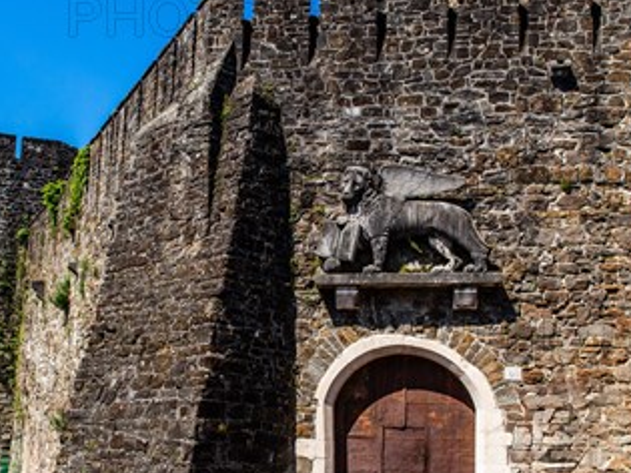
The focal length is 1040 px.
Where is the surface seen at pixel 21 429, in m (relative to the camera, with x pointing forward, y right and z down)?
(23.84, -6.86, 4.50)

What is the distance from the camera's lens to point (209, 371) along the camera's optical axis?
1185cm

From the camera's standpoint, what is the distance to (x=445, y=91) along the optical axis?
45.4ft

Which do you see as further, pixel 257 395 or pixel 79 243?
pixel 79 243

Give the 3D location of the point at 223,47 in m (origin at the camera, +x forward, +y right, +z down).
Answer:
(14.40, -1.29, -2.64)

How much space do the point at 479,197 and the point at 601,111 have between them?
194cm

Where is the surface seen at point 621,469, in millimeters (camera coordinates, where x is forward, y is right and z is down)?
(12577, 3652, 2786)

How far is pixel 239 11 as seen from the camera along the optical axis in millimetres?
14458

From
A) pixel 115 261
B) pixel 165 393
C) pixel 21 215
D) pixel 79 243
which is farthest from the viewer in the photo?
pixel 21 215

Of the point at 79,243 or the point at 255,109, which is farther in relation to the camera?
the point at 79,243

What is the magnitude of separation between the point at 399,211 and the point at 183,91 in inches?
155

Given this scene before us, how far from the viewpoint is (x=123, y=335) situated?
13.4 meters

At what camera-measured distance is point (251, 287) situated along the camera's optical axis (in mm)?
12722

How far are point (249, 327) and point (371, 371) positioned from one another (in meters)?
1.80

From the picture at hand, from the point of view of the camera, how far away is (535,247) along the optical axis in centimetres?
1323

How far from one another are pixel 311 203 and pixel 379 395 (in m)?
2.64

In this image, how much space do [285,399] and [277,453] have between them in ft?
2.22

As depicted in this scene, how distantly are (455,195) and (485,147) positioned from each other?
0.77 metres

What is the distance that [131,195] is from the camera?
48.5 ft

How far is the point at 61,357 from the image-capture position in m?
20.5

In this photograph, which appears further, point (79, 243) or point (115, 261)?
point (79, 243)

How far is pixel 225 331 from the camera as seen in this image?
12.2 metres

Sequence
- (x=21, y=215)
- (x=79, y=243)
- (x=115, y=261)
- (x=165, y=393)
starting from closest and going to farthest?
(x=165, y=393) < (x=115, y=261) < (x=79, y=243) < (x=21, y=215)
